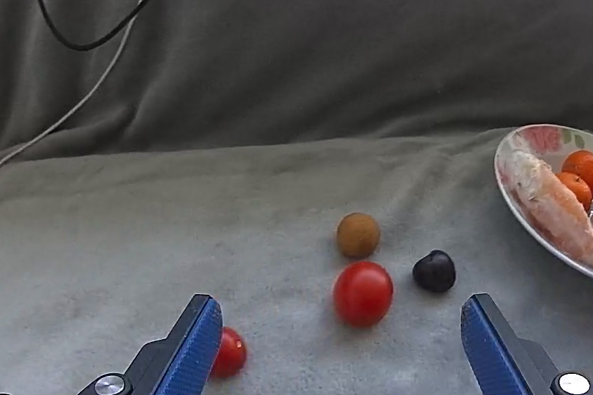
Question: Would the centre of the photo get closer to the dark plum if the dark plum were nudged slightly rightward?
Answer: no

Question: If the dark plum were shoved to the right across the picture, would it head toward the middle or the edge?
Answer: the edge

